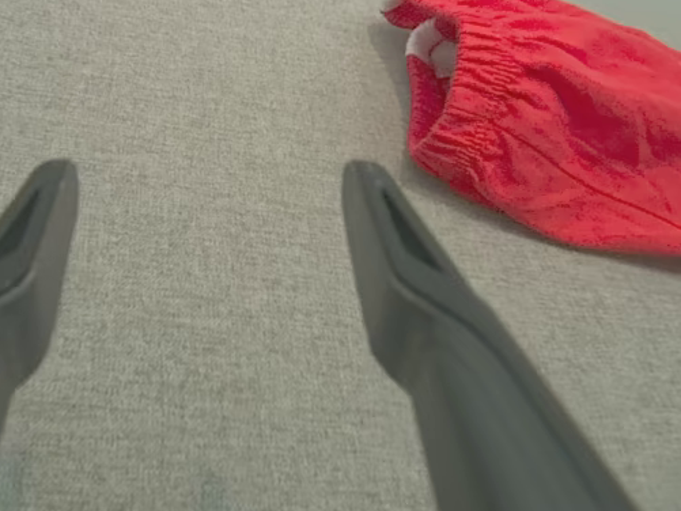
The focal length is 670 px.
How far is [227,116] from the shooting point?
23.7cm

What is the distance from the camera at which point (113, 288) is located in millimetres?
180

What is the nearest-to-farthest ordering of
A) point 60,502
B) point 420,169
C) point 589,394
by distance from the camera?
point 60,502
point 589,394
point 420,169

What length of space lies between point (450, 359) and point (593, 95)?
0.201 meters

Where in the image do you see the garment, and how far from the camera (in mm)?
(680, 155), 271 mm

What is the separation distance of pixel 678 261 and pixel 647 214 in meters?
0.025

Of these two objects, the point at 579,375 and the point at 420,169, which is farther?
the point at 420,169

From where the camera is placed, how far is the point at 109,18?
24.8cm

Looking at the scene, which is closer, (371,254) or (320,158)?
(371,254)

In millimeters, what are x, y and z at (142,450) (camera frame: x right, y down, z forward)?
(-47, 47, 162)

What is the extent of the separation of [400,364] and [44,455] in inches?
4.05

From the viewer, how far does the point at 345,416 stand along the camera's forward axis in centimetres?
18.8

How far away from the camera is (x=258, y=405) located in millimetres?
180

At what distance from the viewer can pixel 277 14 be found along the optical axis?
0.962 ft

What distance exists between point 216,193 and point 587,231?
134mm

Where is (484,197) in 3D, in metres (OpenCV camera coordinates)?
(0.051, -0.022, 0.251)

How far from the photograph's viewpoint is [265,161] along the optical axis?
230 millimetres

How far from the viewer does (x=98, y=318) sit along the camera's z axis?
6.85 inches
